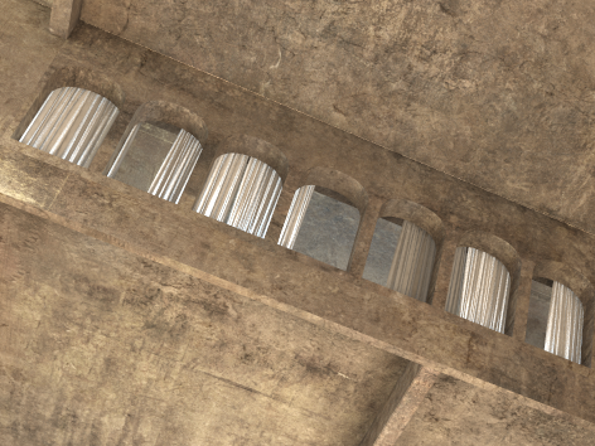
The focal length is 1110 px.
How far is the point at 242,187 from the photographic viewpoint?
11715 mm

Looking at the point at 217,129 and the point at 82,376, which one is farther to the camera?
the point at 82,376

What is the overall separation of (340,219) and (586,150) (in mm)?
4774

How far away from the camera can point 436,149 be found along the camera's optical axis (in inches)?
481

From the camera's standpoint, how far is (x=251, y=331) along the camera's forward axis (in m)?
11.4

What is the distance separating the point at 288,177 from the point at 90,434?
414cm

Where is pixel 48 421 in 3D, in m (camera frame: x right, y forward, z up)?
(-2.96, 13.16, -2.35)

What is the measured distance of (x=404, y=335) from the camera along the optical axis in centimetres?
1041

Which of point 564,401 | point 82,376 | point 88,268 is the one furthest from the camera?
point 82,376

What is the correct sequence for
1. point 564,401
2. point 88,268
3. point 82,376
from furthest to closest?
point 82,376 > point 88,268 > point 564,401

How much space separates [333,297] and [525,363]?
78.5 inches

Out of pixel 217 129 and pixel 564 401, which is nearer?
pixel 564 401

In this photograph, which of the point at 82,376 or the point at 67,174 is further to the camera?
the point at 82,376

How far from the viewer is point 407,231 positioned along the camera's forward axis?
39.4ft

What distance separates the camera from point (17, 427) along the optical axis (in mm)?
13383

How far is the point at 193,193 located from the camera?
10.9 metres

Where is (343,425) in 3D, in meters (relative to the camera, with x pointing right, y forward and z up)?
(0.50, 12.05, -2.21)

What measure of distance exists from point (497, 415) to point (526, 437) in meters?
0.46

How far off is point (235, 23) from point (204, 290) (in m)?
2.75

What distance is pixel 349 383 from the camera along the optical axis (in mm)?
11600

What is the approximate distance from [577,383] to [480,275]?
1754 millimetres

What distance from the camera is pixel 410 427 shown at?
1184 centimetres

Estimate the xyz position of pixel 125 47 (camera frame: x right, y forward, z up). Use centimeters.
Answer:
(-177, 1216, 178)
